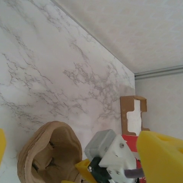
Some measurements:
Compute the distance along the gripper's forward axis from the finger tips to the carrier at pixel (x=51, y=152). Tell me briefly.

Approximately 0.113 m.

what in-plane offset gets the end effector aligned with the carrier at pixel (x=51, y=152) in the wrist cam view
Answer in a sentence.

Go 0.037 m to the left and 0.161 m down.

